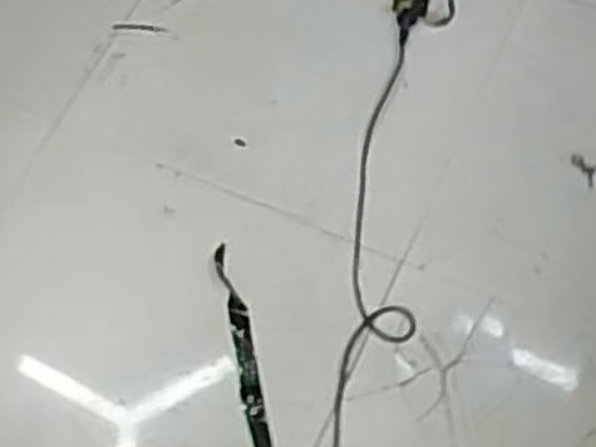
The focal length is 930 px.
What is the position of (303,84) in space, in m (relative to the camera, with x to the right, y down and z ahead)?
(0.007, -0.227, 1.566)

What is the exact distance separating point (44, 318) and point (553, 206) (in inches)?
31.57

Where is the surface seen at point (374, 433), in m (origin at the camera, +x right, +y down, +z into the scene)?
(0.107, 0.293, 1.283)

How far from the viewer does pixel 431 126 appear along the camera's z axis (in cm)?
155.7

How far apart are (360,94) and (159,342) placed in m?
0.54

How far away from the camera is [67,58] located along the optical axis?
157.1 centimetres

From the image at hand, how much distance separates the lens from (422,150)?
1.52 metres

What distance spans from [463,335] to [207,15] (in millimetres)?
712

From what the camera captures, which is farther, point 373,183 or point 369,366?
point 373,183

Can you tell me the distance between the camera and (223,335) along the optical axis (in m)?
1.35

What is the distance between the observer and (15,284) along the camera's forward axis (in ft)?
4.53

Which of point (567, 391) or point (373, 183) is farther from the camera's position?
point (373, 183)

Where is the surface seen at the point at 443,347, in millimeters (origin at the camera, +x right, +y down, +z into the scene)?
(210, 179, 1349)

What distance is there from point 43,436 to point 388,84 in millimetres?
797

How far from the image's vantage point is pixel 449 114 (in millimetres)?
1572

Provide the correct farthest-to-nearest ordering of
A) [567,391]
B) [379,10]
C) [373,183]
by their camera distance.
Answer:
[379,10], [373,183], [567,391]

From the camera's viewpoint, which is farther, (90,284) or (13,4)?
(13,4)

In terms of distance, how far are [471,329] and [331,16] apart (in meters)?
0.61

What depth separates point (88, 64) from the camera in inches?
61.75

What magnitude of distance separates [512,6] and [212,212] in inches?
26.45

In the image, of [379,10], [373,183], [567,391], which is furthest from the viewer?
[379,10]

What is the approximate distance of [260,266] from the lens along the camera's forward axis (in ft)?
4.60

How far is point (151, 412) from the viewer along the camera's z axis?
1.29m
